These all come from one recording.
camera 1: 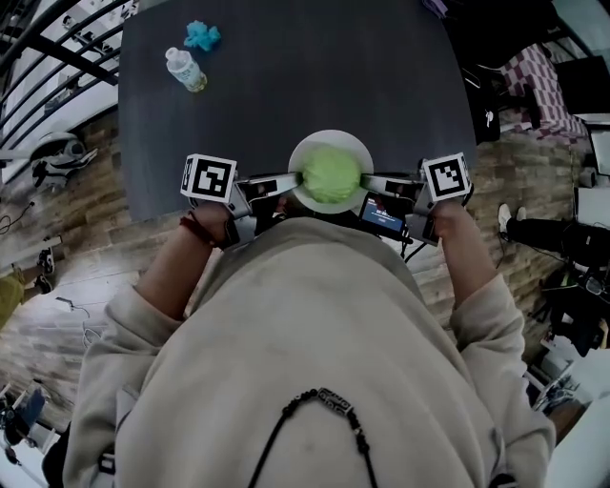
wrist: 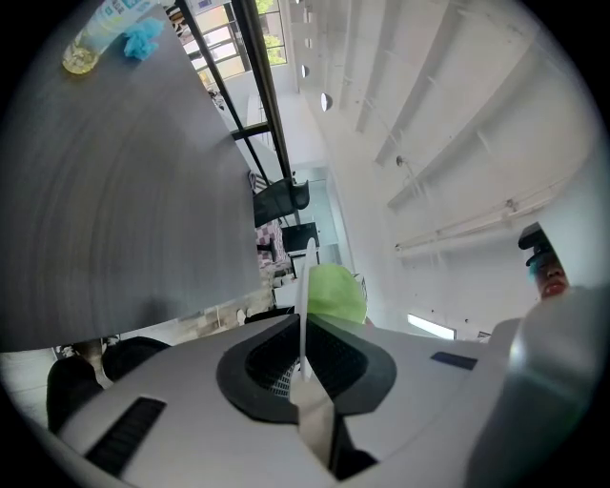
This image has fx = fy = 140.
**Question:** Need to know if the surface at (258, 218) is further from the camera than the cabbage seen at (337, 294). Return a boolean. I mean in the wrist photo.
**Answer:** true

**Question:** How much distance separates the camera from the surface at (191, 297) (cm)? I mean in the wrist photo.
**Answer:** 27.8

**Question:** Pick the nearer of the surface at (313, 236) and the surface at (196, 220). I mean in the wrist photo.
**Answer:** surface at (196, 220)

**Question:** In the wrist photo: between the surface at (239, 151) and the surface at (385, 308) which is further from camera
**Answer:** surface at (385, 308)

